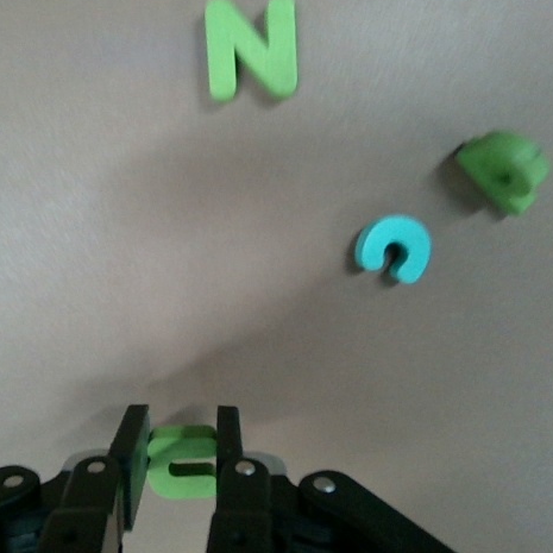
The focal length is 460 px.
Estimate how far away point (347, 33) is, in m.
0.158
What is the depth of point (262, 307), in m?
0.172
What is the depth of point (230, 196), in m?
0.165
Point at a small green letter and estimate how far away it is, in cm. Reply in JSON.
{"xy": [232, 36], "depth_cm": 15.0}
